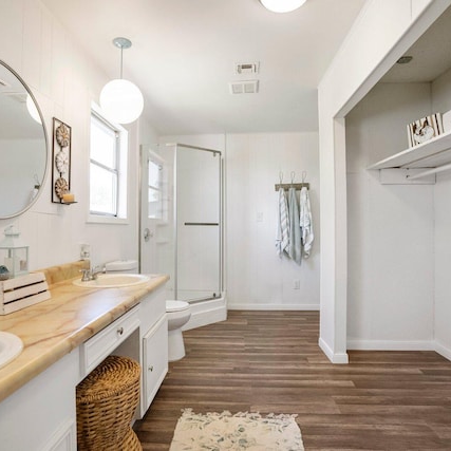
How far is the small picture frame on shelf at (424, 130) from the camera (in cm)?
209.2
